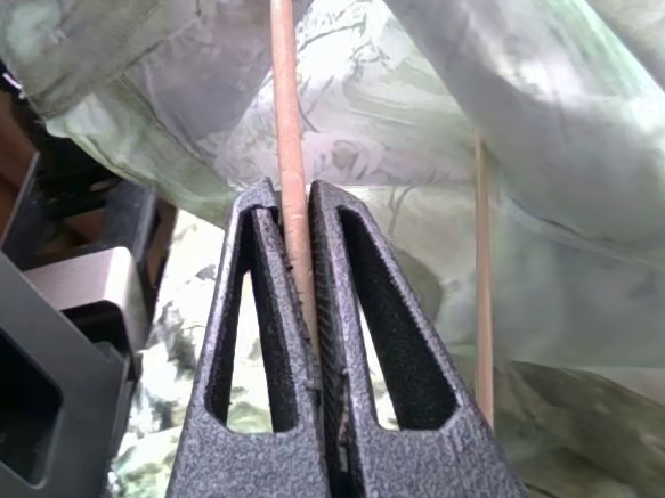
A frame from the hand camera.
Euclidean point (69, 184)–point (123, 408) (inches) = 10
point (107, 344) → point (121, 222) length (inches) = 5
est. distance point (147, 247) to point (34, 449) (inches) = 8
